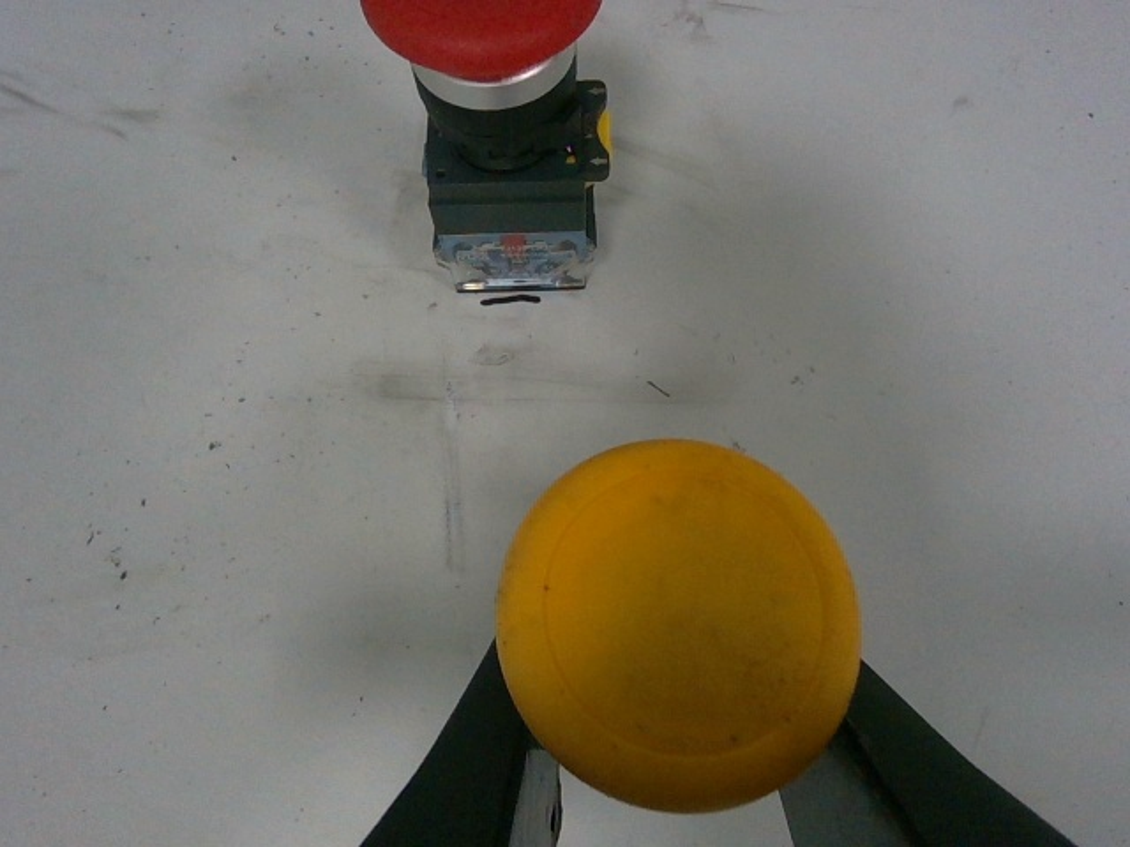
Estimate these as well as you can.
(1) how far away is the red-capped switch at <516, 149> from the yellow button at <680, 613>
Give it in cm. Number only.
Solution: 9.5
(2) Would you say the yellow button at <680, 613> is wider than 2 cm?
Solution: yes
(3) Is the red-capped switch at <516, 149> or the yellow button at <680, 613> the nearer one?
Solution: yellow button
